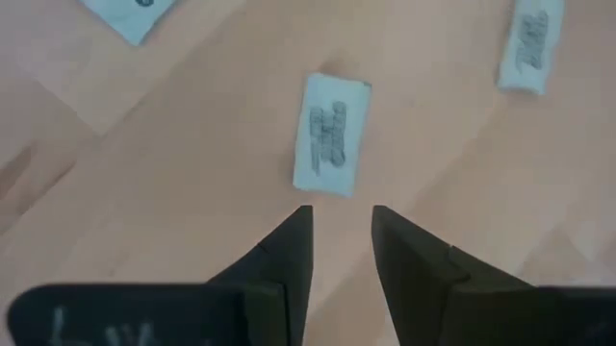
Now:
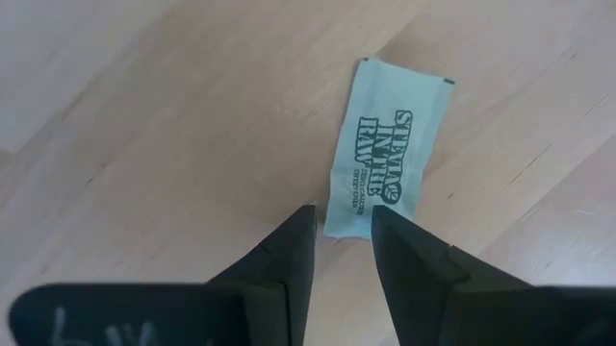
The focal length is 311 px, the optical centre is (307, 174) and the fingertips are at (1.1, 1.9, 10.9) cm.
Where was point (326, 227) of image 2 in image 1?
[295, 182]
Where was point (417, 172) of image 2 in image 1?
[354, 145]
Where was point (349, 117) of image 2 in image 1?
[304, 111]
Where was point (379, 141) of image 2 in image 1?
[325, 125]
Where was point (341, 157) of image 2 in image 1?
[301, 136]
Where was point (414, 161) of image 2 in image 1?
[351, 136]
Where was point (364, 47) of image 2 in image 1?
[310, 66]
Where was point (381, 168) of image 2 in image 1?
[329, 142]
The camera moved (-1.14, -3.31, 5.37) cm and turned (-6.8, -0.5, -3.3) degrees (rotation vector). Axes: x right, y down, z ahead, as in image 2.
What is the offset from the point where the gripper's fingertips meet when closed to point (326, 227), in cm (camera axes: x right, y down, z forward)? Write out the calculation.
In image 1: (295, 182)
Lens distortion: small
With the camera's turn undone = (295, 182) rotated by (6.8, 0.5, 3.3) degrees = (298, 144)
Parallax in y = 144 - 227 = -83 px
Pixels from centre = 144 - 174 = -30 px
Depth = (focal length * move down - pixels from centre * move ahead) / parallax = (311 * (-3.31) - (-30) * 5.37) / (-83) = (-1029.41 - (-161.1)) / (-83) = -868.31 / (-83) = 10.5 cm
Right of the camera = (x - centre x) * depth / focal length = (326 - 307) * 10.5 / 311 = 0.6 cm
Down from the camera = (y - centre y) * depth / focal length = (227 - 174) * 10.5 / 311 = 1.8 cm
Offset = (right, down, depth) - fingertips = (0.6, 1.8, 10.5) - (1.1, 1.9, 10.9) = (-0.5, -0.1, -0.4) cm
Between the fingers? yes
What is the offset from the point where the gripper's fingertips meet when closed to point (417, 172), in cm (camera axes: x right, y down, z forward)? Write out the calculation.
In image 1: (354, 145)
Lens distortion: small
With the camera's turn undone = (354, 145) rotated by (6.8, 0.5, 3.3) degrees = (360, 110)
Parallax in y = 110 - 172 = -62 px
Pixels from centre = 110 - 174 = -64 px
Depth = (focal length * move down - pixels from centre * move ahead) / parallax = (311 * (-3.31) - (-64) * 5.37) / (-62) = (-1029.41 - (-343.68)) / (-62) = -685.73 / (-62) = 11.1 cm
Right of the camera = (x - centre x) * depth / focal length = (417 - 307) * 11.1 / 311 = 3.9 cm
Down from the camera = (y - centre y) * depth / focal length = (172 - 174) * 11.1 / 311 = -0.1 cm
Offset = (right, down, depth) - fingertips = (3.9, -0.1, 11.1) - (1.1, 1.9, 10.9) = (2.8, -2.0, 0.2) cm
Between the fingers? maybe
